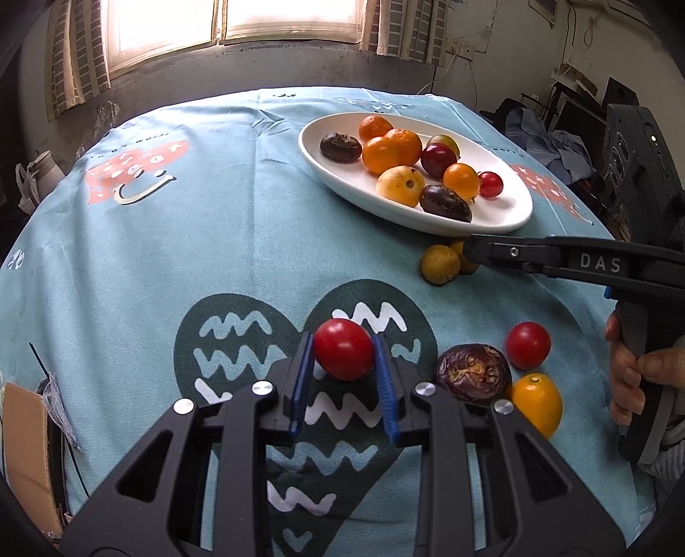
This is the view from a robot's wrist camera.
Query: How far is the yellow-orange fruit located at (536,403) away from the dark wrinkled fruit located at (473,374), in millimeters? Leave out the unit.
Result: 39
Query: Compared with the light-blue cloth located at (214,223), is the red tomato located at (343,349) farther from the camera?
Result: No.
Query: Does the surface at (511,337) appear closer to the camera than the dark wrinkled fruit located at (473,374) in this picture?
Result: No.
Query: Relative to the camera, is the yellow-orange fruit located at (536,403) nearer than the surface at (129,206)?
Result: Yes.
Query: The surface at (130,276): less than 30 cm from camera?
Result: Yes.
